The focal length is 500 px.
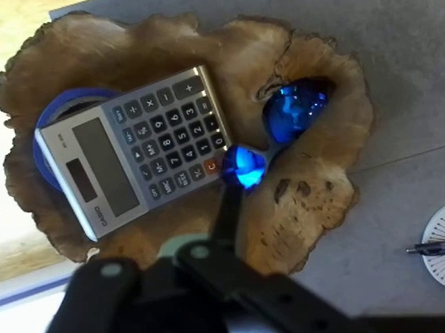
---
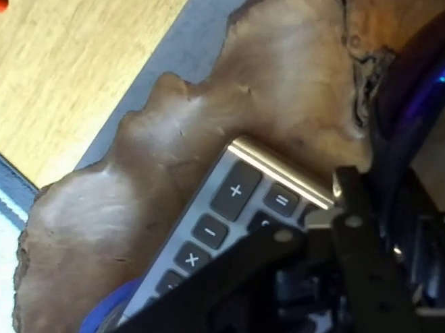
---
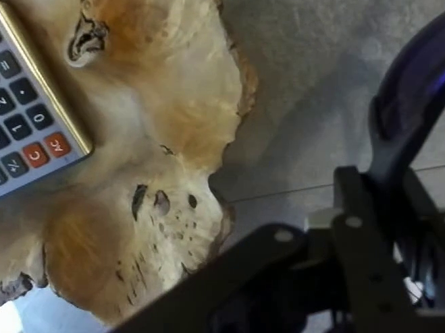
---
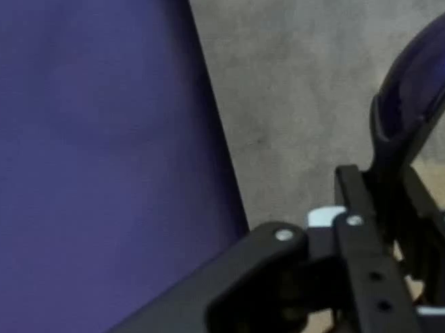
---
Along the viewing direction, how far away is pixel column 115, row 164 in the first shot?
426 mm
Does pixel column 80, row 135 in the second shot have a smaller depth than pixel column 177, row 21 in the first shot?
no
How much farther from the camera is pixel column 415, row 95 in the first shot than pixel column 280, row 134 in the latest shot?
143 mm
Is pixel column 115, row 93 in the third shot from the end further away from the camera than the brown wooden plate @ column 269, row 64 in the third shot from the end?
yes
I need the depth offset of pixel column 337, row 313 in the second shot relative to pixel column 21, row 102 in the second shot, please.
-1273 mm
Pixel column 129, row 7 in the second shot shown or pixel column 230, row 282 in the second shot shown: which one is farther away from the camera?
pixel column 129, row 7 in the second shot shown
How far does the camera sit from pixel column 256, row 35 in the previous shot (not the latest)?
286 mm
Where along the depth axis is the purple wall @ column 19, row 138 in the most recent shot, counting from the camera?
270 mm
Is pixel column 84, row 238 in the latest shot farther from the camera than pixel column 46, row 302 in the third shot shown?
no
